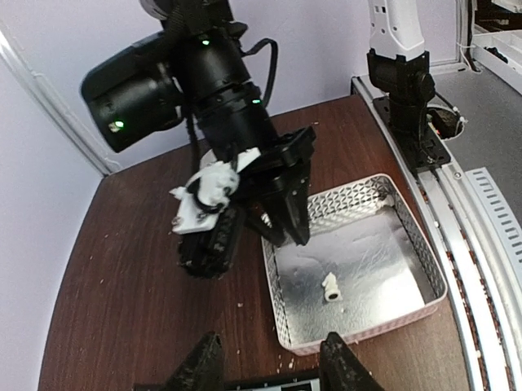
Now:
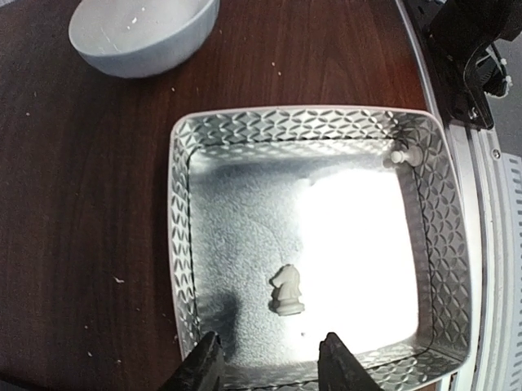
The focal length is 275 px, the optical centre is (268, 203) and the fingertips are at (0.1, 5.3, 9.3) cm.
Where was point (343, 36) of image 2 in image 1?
[341, 150]
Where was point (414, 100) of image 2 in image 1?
[391, 170]
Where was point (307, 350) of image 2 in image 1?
[347, 319]
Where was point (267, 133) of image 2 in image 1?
[308, 216]
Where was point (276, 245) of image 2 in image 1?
[322, 267]
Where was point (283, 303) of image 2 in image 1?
[329, 294]
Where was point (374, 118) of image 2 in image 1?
[356, 188]
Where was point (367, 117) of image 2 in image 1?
[352, 189]
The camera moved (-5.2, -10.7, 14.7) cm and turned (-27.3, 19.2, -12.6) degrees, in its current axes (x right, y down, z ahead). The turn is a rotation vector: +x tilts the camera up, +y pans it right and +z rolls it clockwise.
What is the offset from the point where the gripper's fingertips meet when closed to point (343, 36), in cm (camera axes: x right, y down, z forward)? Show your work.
Same point in image 1: (341, 150)
Lens distortion: too large to triangulate
Depth by eye ~ 22.5 cm
Right of the camera ~ 7.3 cm
Down from the camera ~ -16.2 cm
Offset = (right, down, depth) - fingertips = (7.3, -16.2, 22.5) - (0.1, 5.3, 9.3) = (7.2, -21.5, 13.2) cm
Between the fingers? no
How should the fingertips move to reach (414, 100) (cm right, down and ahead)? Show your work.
Same point in image 1: (391, 170)
Lens distortion: too large to triangulate
Depth by eye ~ 21.5 cm
Right of the camera ~ 13.4 cm
Down from the camera ~ -9.4 cm
Offset = (right, down, depth) - fingertips = (13.4, -9.4, 21.5) - (0.1, 5.3, 9.3) = (13.3, -14.7, 12.2) cm
Between the fingers? no
